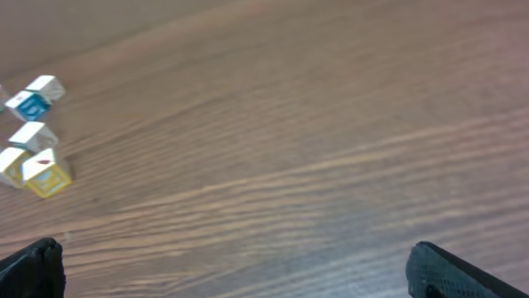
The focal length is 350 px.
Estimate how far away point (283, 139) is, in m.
0.290
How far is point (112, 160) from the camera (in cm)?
34.4
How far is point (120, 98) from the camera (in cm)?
43.0
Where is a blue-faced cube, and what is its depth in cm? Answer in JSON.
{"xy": [28, 105], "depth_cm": 45.2}
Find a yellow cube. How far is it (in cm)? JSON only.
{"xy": [47, 177], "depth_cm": 32.2}
